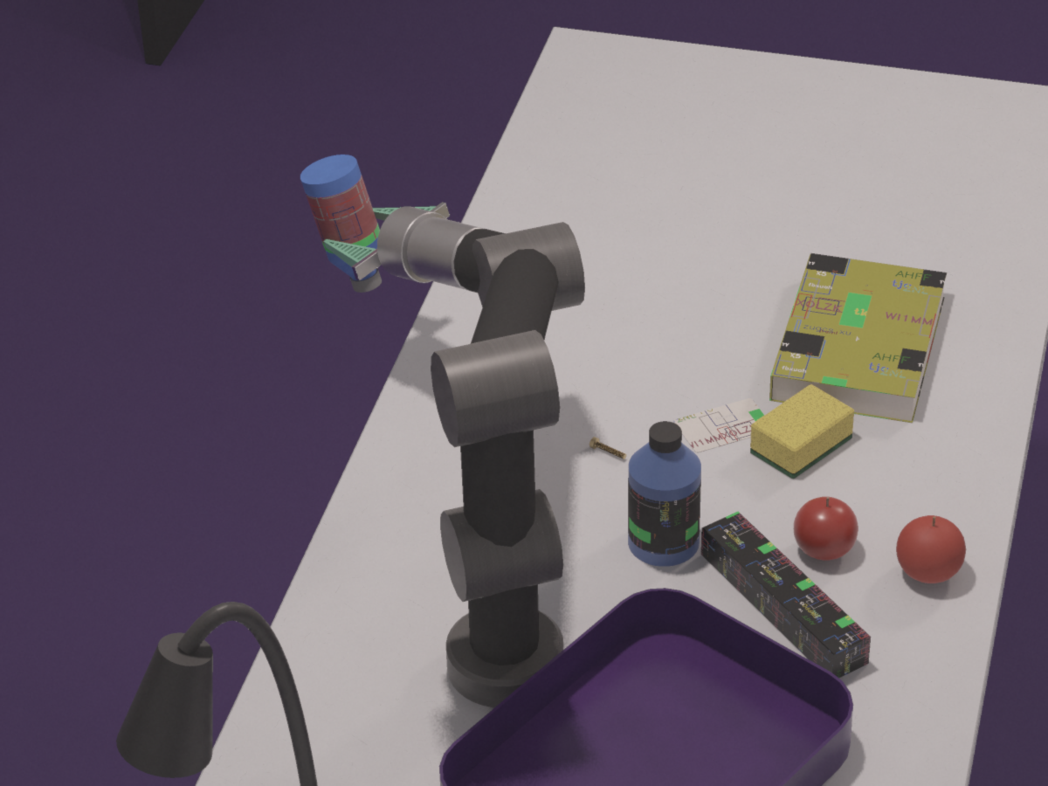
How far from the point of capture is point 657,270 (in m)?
2.844

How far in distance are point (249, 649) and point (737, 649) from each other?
1.500m

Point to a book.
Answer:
[860,335]

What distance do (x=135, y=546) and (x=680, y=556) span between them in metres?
1.611

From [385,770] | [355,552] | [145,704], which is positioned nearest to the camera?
[145,704]

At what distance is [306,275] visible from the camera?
4.433m

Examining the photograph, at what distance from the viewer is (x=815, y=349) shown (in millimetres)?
2682

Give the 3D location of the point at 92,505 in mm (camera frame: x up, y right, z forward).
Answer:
(-167, -642, 4003)

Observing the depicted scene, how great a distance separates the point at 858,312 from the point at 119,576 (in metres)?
1.517

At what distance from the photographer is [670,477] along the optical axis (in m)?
2.431

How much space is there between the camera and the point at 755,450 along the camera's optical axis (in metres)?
2.602

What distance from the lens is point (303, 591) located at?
2.475 metres

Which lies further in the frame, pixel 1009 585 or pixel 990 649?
pixel 1009 585

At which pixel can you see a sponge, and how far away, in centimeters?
(802, 431), 257.8 centimeters

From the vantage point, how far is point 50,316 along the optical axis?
4.361m

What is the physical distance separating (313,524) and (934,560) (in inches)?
65.97

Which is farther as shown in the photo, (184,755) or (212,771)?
(212,771)

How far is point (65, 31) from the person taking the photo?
5.040 metres

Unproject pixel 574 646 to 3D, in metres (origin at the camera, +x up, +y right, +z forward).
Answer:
(-0.221, 0.044, 2.346)
